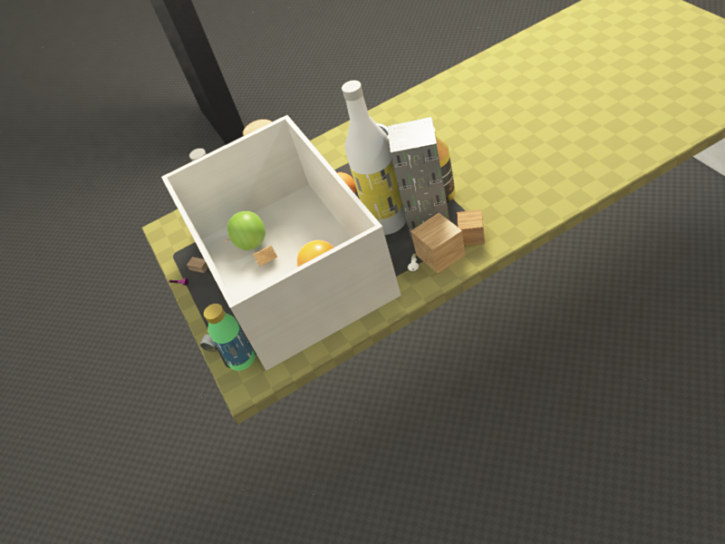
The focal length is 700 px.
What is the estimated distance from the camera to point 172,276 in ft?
4.46

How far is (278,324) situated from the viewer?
110.4 cm

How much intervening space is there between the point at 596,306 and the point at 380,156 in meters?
0.92

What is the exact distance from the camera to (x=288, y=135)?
4.431 feet

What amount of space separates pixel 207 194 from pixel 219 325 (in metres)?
0.35

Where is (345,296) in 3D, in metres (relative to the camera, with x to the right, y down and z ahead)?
(-0.027, 0.039, 1.137)

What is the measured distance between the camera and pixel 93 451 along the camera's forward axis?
1870mm

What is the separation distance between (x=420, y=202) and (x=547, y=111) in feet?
1.37

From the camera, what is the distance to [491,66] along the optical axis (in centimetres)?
158.9

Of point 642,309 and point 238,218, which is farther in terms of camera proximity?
point 642,309

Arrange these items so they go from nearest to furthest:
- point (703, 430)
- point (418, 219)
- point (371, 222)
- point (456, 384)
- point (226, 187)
point (371, 222) < point (418, 219) < point (226, 187) < point (703, 430) < point (456, 384)

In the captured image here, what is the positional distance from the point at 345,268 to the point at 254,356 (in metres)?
0.23

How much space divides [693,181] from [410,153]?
1.27 m

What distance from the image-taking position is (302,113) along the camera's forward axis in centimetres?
269.4

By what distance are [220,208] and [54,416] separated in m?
0.99

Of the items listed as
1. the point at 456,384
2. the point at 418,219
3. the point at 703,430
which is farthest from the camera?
the point at 456,384

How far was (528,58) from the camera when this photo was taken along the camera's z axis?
1579 mm

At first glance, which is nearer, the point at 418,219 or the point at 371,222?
the point at 371,222

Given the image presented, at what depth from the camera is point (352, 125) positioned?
115.6 cm

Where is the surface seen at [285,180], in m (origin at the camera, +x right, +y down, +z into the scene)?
(-0.156, -0.183, 1.412)

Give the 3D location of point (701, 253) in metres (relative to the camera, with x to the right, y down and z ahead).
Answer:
(0.903, -0.049, 1.868)

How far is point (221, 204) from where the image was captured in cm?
137.6
